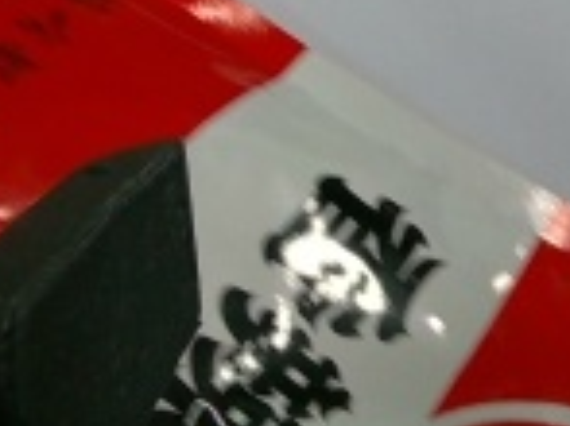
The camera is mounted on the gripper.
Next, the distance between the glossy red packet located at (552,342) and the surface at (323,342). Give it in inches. About 1.5 inches.
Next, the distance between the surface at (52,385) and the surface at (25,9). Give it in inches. About 3.8 inches.
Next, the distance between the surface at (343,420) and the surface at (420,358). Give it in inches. About 0.6 inches.
